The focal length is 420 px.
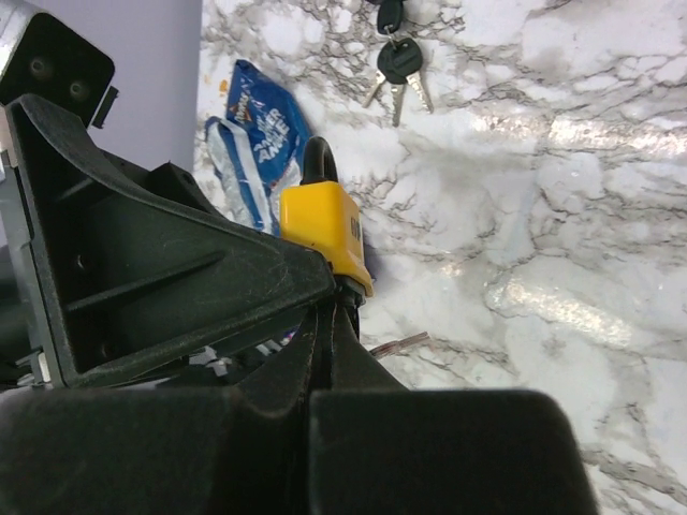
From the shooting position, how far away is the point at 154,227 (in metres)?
0.137

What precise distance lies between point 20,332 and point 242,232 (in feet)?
0.327

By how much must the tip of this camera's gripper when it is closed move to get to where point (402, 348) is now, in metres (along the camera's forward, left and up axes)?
(0.237, -0.057, -0.061)

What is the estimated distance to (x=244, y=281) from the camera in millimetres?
129

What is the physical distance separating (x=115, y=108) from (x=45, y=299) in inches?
22.01

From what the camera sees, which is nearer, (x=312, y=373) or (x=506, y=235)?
(x=312, y=373)

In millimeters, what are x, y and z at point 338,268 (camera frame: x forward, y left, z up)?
(136, 2, -3)

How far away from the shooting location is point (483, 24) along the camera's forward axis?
0.310 metres

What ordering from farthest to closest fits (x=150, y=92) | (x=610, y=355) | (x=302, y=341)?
(x=150, y=92), (x=610, y=355), (x=302, y=341)

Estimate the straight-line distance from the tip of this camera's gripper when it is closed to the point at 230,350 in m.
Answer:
0.064

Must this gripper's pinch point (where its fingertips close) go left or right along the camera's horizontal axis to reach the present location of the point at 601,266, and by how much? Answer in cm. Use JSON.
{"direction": "right", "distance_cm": 17.3}

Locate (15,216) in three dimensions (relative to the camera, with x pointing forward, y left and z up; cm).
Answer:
(13.6, 10.8, 1.4)

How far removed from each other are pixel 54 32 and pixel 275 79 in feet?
1.121

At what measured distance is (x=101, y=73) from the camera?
0.623 feet

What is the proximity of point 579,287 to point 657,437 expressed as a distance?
10.3cm

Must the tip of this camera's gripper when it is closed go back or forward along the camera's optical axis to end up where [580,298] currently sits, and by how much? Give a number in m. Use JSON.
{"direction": "forward", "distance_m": 0.135}

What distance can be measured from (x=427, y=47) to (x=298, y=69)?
0.168m

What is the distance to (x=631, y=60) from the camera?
9.82 inches

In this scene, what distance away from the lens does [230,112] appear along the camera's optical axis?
496 millimetres

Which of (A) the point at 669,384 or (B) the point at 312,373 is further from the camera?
(A) the point at 669,384

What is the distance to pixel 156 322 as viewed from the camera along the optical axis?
5.19 inches

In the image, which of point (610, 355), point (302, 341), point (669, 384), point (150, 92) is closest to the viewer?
point (302, 341)

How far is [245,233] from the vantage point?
0.131 meters

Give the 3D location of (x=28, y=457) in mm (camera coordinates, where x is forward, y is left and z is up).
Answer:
(31, 24, -15)

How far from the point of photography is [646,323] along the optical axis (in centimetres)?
25.9

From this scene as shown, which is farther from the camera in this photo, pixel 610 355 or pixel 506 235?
pixel 506 235

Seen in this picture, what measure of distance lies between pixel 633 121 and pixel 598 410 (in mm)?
189
